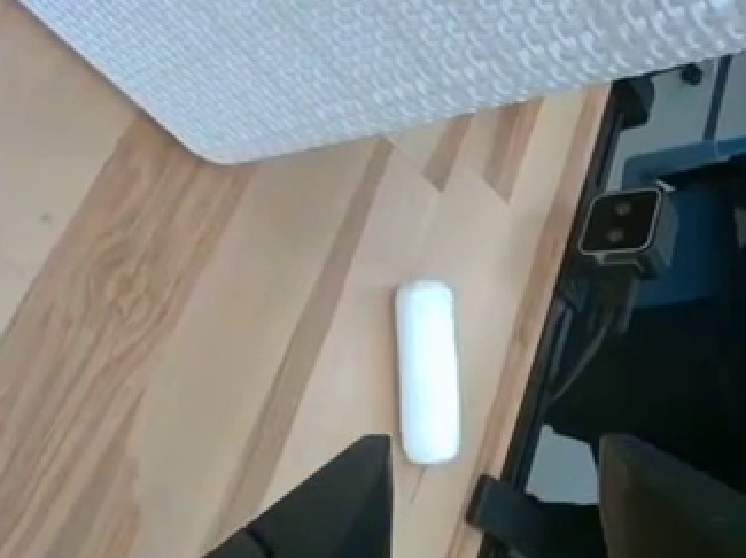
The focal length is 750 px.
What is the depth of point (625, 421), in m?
0.770
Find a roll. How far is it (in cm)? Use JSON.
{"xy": [428, 368], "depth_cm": 32.4}
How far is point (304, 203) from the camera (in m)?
0.303
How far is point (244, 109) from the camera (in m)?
0.219
